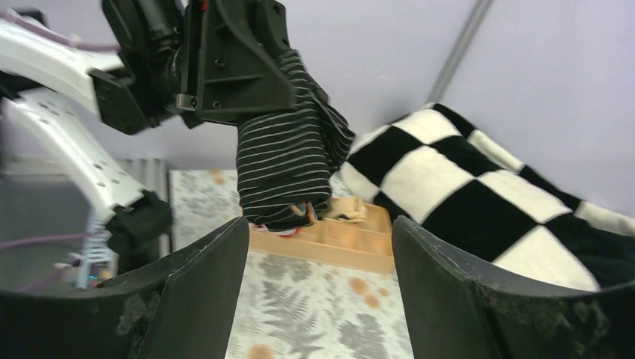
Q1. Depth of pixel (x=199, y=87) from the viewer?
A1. Roughly 0.215 meters.

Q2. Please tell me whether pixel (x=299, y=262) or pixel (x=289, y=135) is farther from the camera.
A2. Pixel (x=299, y=262).

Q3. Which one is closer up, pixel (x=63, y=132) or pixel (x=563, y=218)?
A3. Pixel (x=63, y=132).

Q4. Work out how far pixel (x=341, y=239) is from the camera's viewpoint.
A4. Roughly 0.708 meters.

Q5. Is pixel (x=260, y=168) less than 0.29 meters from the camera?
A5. Yes.

